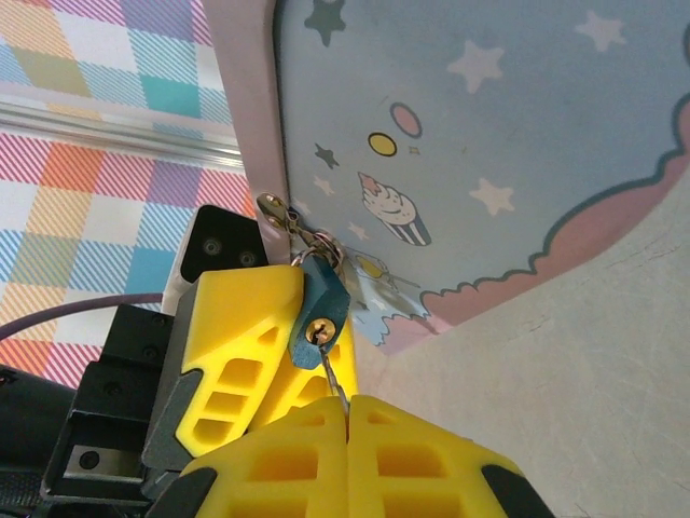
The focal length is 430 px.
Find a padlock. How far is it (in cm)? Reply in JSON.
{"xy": [319, 323], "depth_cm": 11.2}
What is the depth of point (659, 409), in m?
0.144
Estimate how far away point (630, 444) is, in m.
0.153
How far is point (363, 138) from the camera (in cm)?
8.3
